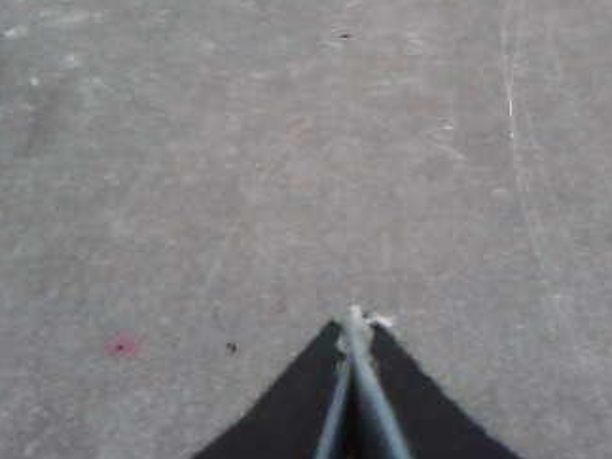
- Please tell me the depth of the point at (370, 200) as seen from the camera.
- approximately 36.1 cm
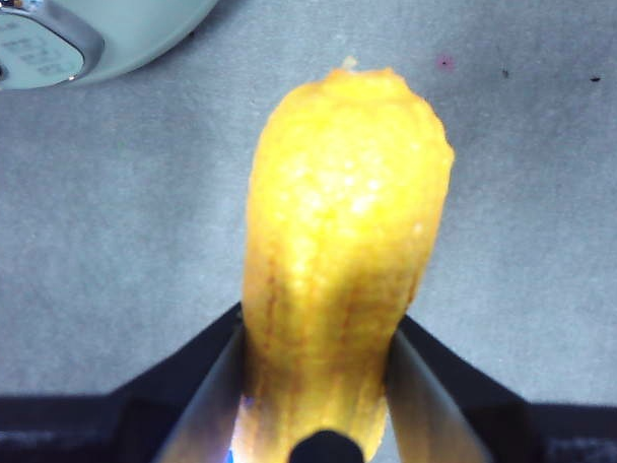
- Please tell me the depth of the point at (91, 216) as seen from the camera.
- approximately 30.2 cm
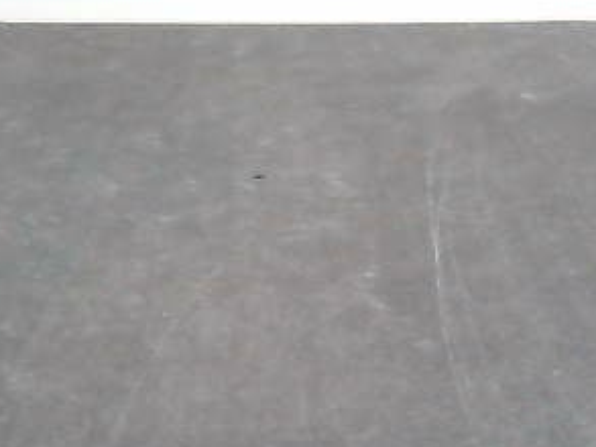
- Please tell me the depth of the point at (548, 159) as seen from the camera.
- approximately 54.0 cm
